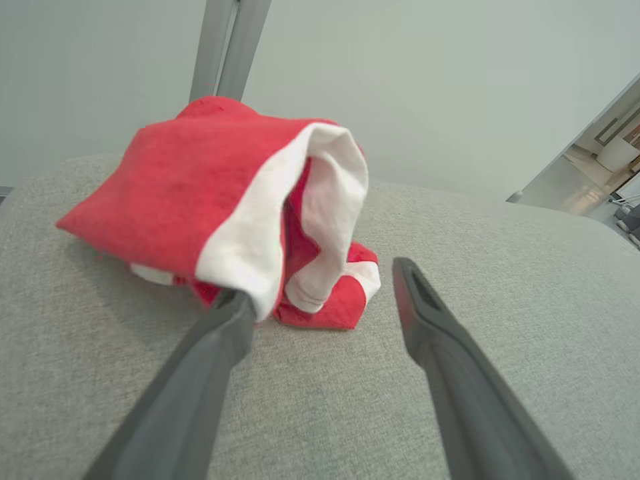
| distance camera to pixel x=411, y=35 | 53 centimeters |
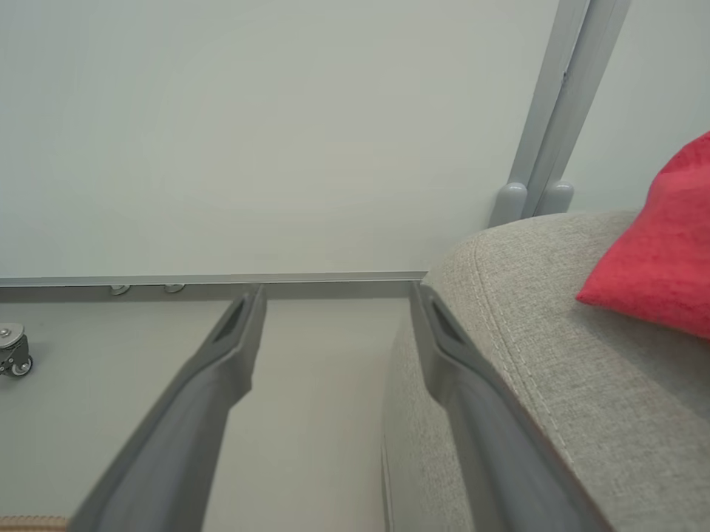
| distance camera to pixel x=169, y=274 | 59 centimeters |
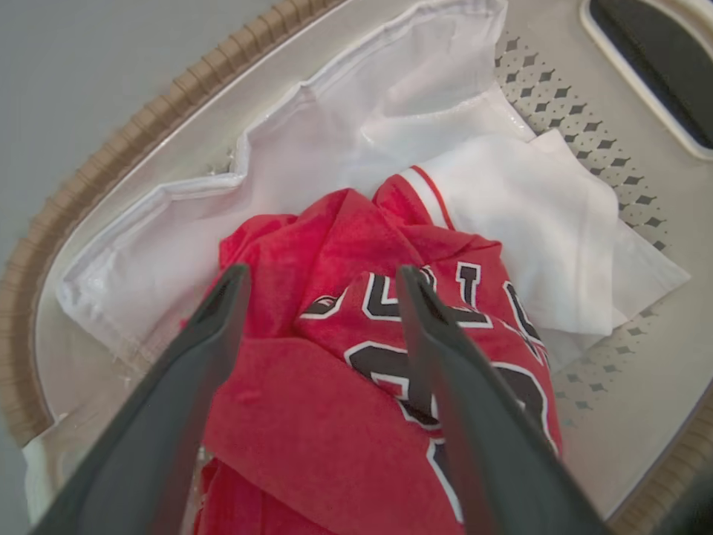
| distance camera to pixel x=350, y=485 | 14 centimeters |
